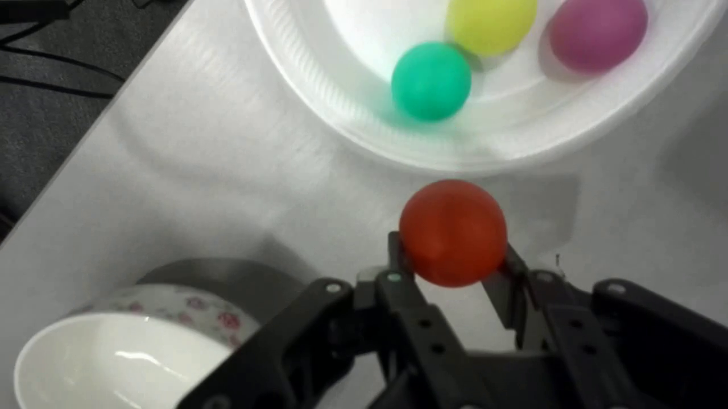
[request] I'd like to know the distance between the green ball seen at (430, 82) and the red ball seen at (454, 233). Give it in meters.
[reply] 0.084 metres
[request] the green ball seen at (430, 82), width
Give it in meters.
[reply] 0.039 metres
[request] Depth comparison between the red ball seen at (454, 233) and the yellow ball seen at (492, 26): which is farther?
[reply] The yellow ball
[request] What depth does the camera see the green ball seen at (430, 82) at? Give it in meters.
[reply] 0.195 metres
